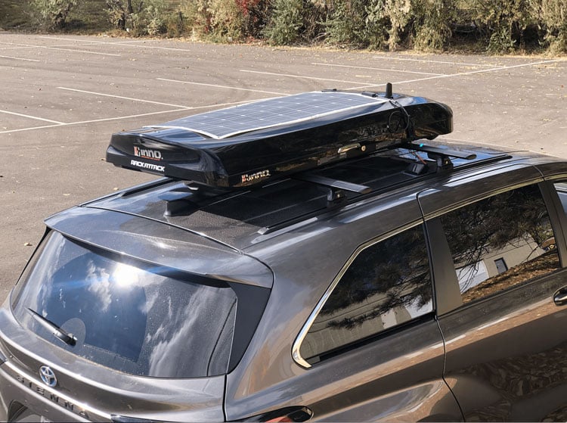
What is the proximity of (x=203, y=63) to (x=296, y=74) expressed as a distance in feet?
16.1

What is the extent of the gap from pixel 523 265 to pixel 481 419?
81 centimetres

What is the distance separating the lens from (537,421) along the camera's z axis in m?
3.47

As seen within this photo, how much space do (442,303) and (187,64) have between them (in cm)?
2353

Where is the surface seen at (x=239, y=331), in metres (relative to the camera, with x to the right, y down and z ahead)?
(-0.15, 0.42, 2.49)

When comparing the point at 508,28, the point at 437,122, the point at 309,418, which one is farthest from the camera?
the point at 508,28

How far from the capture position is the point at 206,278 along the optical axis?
2.58 metres

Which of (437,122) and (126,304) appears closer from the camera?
(126,304)

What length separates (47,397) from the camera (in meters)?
2.65

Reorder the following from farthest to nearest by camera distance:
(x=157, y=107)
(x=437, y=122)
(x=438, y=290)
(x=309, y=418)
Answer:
(x=157, y=107), (x=437, y=122), (x=438, y=290), (x=309, y=418)

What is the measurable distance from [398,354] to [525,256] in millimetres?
1078

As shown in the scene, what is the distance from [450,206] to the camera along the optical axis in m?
3.23

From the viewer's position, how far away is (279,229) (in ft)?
9.39

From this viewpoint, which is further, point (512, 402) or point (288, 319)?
point (512, 402)

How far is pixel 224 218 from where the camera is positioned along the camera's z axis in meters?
2.98

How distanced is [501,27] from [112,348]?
1116 inches

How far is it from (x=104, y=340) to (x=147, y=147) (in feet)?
2.94

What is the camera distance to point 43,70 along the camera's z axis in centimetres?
2391

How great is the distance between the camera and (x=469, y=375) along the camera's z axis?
306cm

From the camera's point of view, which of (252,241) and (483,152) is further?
(483,152)

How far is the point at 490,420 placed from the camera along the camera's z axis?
10.4 ft

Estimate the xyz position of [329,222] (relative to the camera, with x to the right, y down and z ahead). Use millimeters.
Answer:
(186, 43, 2920)

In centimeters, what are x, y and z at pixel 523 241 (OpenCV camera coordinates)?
(118, 15, 354)
